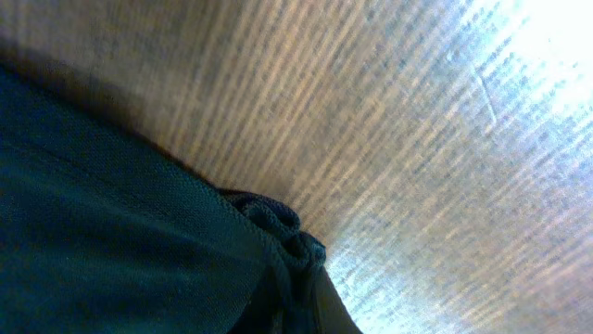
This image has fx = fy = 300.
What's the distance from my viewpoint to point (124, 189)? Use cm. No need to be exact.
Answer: The camera is 9 cm from point (124, 189).
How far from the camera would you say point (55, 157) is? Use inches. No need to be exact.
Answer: The camera is 3 in from point (55, 157).
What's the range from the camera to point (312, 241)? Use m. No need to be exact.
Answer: Its depth is about 0.09 m.
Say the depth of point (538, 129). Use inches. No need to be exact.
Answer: Somewhere near 3 in.
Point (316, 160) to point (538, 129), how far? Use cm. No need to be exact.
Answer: Looks like 5 cm.
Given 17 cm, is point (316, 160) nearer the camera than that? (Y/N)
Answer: Y.
